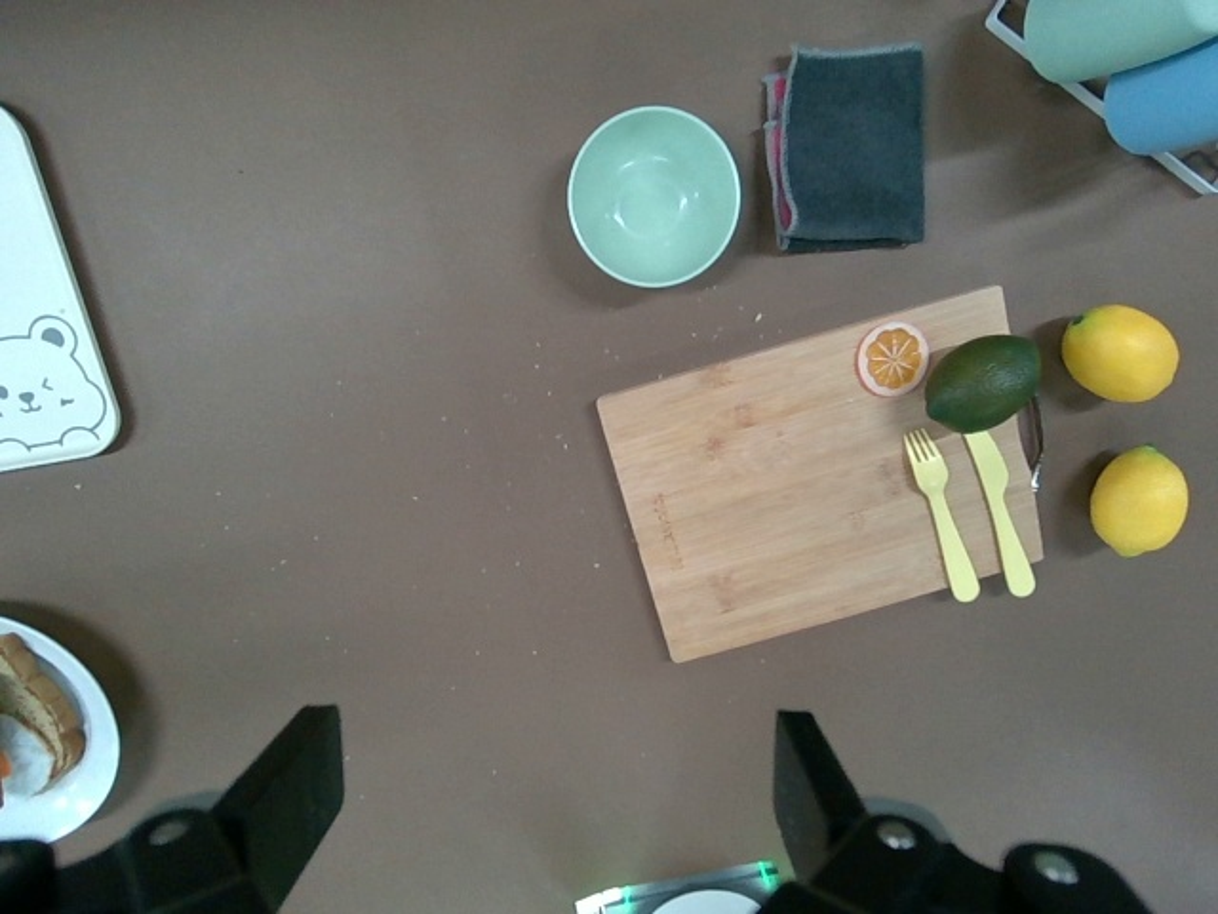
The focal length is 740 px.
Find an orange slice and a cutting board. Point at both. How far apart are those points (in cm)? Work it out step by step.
Orange slice: pixel (895, 353), depth ≈ 57.2 cm
Cutting board: pixel (775, 505), depth ≈ 60.1 cm
Gap in the image plane ≈ 14.9 cm
Depth gap = 60.1 − 57.2 = 2.9 cm
Total distance = √(gap in the image plane² + depth gap²) = √(14.9² + 2.9²) = 15.2 cm
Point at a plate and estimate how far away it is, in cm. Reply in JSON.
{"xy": [44, 817], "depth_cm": 63.5}
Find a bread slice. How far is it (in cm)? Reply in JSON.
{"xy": [31, 695], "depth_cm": 60.2}
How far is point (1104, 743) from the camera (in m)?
0.677
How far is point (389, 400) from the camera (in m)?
0.588
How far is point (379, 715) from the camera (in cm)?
65.1
